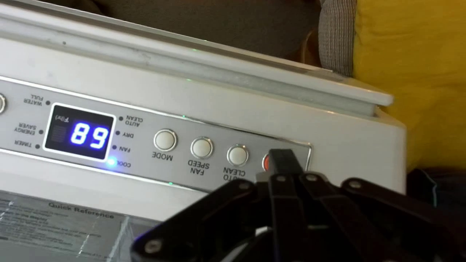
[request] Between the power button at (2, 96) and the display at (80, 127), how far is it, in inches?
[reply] 2 inches.
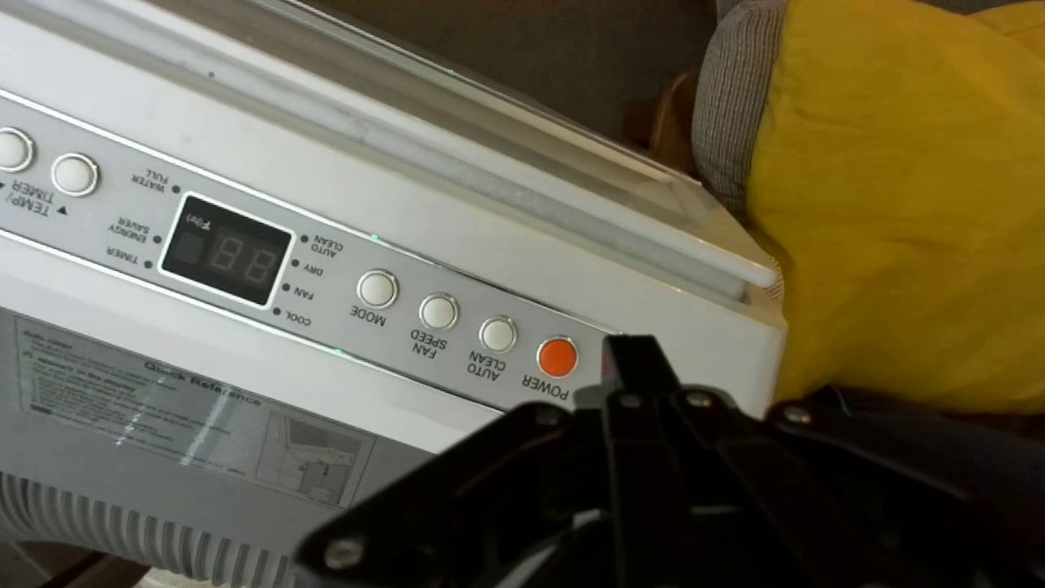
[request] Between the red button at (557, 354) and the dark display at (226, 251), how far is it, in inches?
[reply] 5 inches.
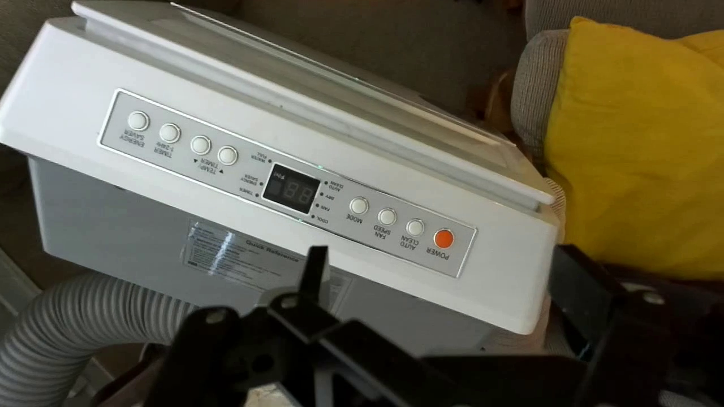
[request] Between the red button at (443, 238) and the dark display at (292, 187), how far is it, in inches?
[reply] 5 inches.
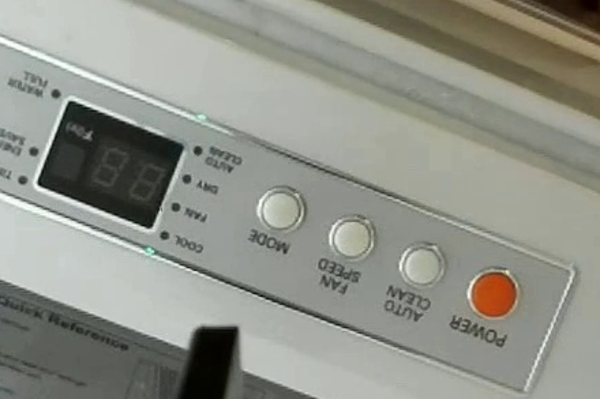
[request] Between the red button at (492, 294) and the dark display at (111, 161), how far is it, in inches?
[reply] 5 inches.
